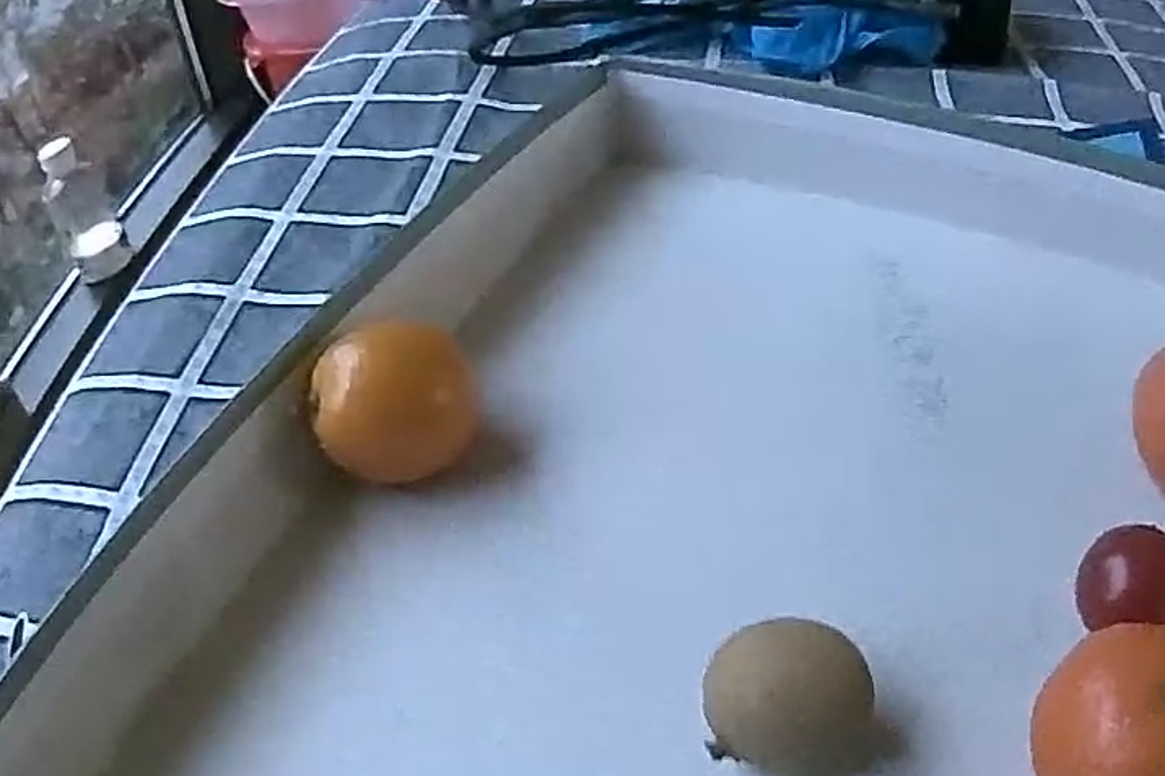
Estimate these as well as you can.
Planning a pinch grasp: is the smaller orange at pixel (394, 401) narrower than the 8 cm finger gap? (yes/no)
yes
Where along the depth axis is the smaller orange at pixel (394, 401), counting from the camera? Reply in plain English.
Close to 19.2 cm.
